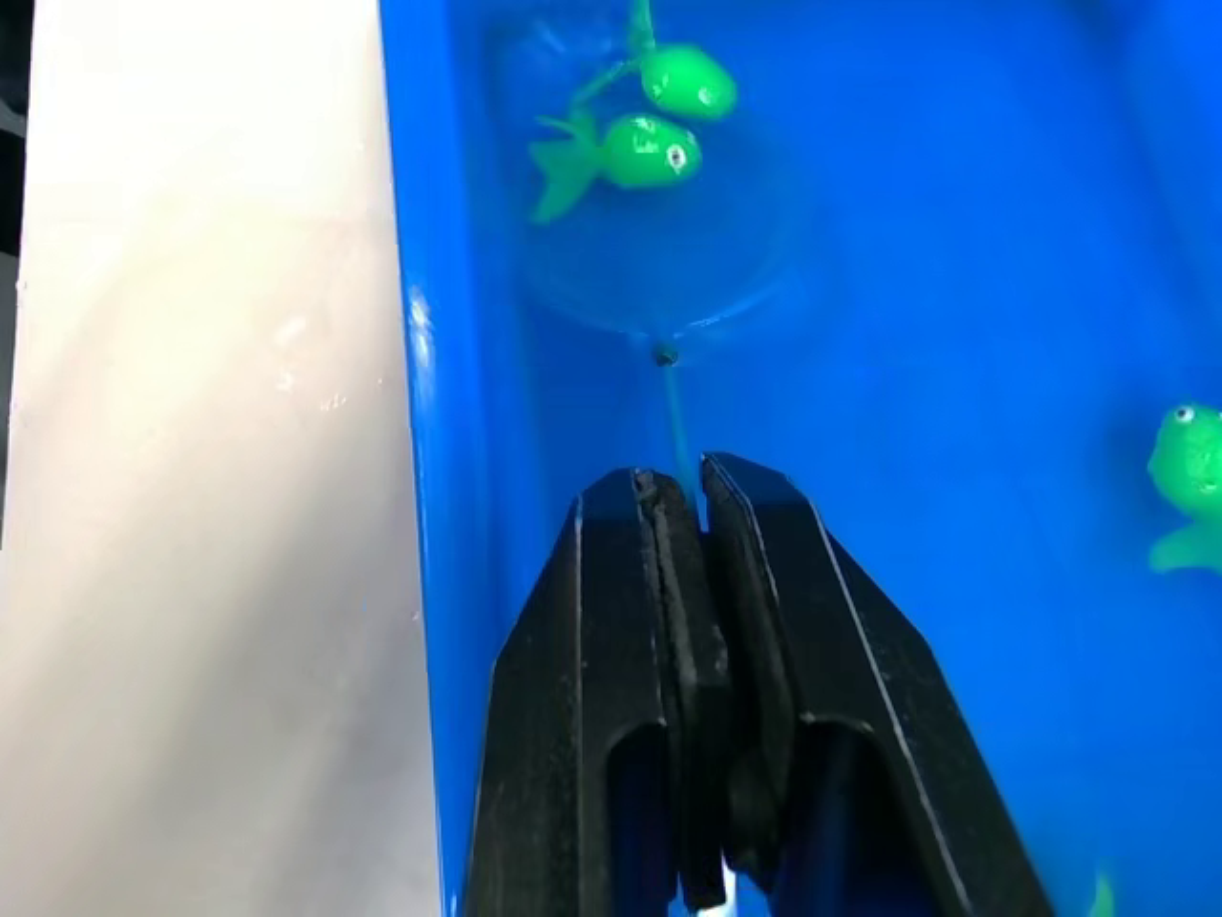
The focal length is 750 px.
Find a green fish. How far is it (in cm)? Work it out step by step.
Position in the image: (646, 151)
Endpoints: (542, 171), (698, 142)
Span in the image = sqrt((698 - 542)^2 + (171 - 142)^2) = 159 px
True span ≈ 3.6 cm
Distance from the camera = focal length * true span / span in the image = 750 * 3.6 / 159 = 17.0 cm
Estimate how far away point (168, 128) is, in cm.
21.3
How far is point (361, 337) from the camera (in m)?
0.191
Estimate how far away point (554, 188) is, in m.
0.170
